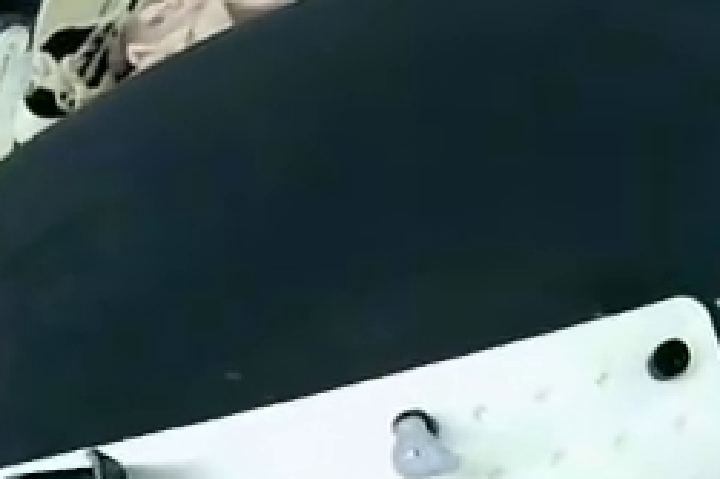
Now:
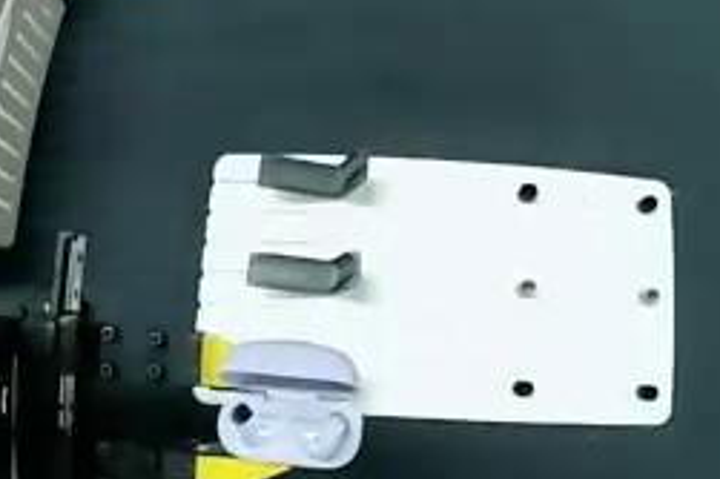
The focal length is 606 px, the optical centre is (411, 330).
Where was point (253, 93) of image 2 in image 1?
[22, 362]
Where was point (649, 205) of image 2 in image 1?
[674, 357]
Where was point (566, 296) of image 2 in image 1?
out of view
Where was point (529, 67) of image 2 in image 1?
[381, 172]
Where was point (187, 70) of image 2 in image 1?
out of view
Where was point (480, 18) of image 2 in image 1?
[288, 123]
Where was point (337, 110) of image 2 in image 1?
[112, 360]
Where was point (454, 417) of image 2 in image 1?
out of view
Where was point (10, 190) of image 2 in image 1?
out of view
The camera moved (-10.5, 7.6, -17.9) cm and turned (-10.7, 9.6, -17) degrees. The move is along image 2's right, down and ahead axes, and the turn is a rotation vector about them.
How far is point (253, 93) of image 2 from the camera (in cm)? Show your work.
Match in image 1: (22, 362)
Lens distortion: too large to triangulate
Depth by eye ≈ 38.4 cm
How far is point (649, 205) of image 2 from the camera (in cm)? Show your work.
Match in image 1: (674, 357)
Lens distortion: too large to triangulate
Depth by eye ≈ 36.6 cm
